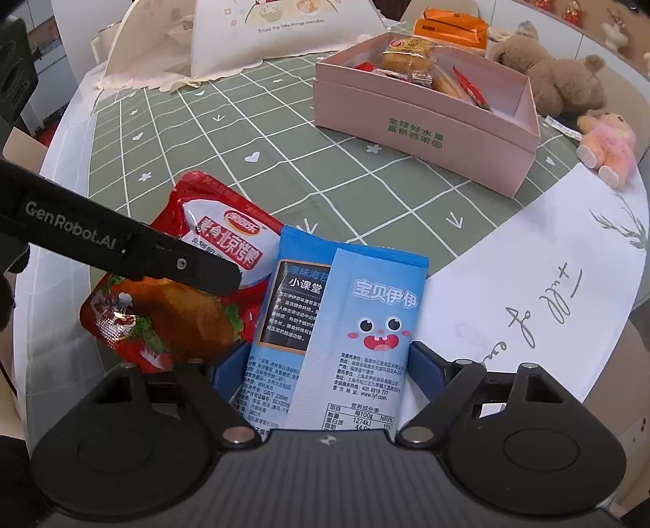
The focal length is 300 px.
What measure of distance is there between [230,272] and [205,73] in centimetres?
40.3

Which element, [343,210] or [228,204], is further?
[343,210]

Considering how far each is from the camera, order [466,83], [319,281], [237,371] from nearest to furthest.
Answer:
[237,371], [319,281], [466,83]

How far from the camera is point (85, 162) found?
27.2 centimetres

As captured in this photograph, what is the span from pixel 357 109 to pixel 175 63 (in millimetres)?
482

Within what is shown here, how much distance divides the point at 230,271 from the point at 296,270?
0.032 meters

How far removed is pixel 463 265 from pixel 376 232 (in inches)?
2.52

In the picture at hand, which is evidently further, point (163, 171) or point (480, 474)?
point (163, 171)

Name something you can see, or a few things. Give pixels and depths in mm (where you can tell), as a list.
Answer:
- brown teddy bear (557,77)
- orange packet (450,28): 421 mm
- white paper stand (280,36): 377 mm
- small pink plush (605,141)
- white cloth (528,284): 181 mm
- blue snack packet (345,325): 133 mm

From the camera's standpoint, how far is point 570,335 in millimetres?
159

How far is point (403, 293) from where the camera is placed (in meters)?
0.144

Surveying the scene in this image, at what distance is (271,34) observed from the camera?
37.0 centimetres

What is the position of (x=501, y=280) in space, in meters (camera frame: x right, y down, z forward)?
(0.119, 0.004, 0.184)

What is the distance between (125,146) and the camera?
0.278 metres

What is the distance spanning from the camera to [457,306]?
17.5cm

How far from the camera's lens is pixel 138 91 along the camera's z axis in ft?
1.236

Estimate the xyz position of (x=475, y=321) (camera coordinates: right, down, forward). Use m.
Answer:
(0.090, 0.028, 0.169)

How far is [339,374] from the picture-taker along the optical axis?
122 millimetres
